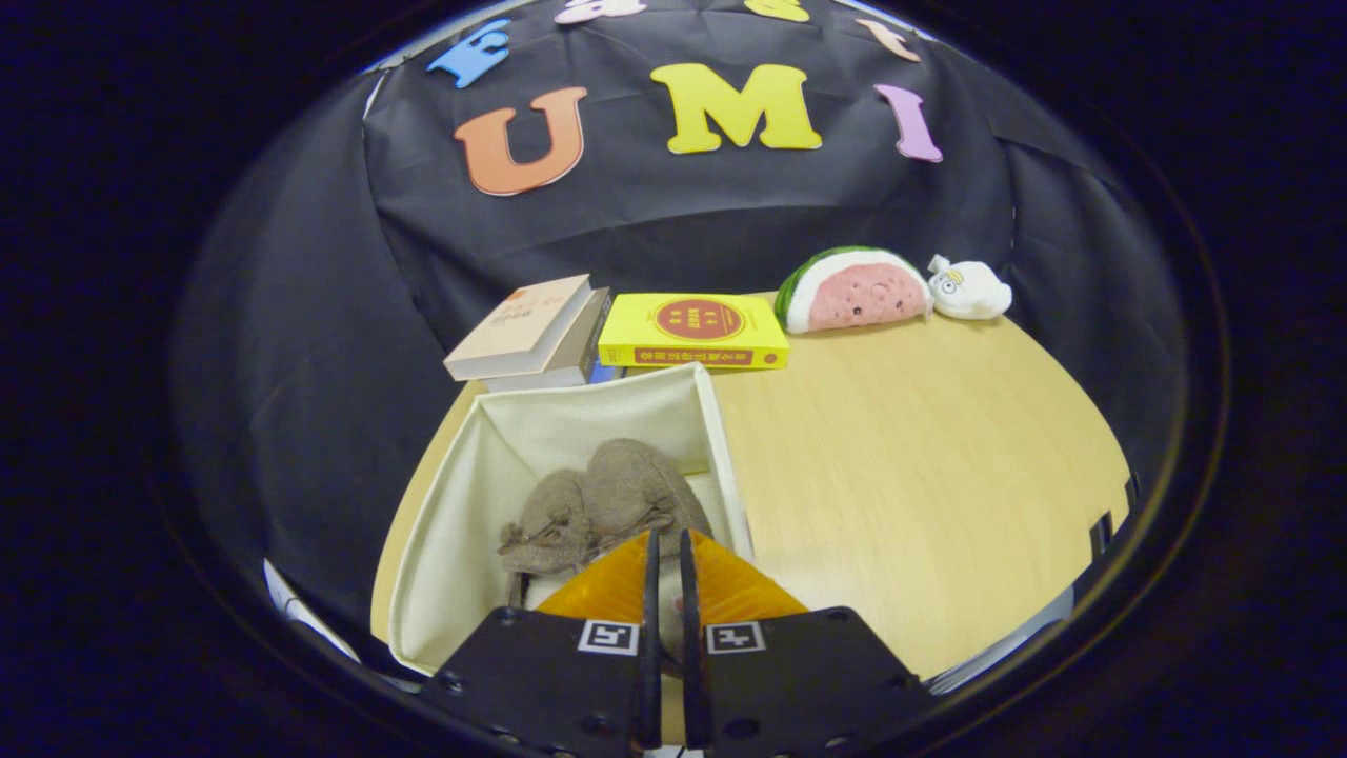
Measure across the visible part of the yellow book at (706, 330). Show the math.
True span ~ 26.5 cm
Edge pixels: (603, 329), (782, 331)
Apparent span = sqrt((782 - 603)**2 + (331 - 329)**2) = 179 px
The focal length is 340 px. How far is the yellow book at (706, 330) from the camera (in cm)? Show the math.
Depth = focal length * true span / apparent span = 340 * 26.5 / 179 = 50.3 cm
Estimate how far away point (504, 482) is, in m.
0.251
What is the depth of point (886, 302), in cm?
48.4
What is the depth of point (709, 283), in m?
0.786
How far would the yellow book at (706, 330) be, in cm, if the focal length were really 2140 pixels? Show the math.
Depth = focal length * true span / apparent span = 2140 * 26.5 / 179 = 316.8 cm
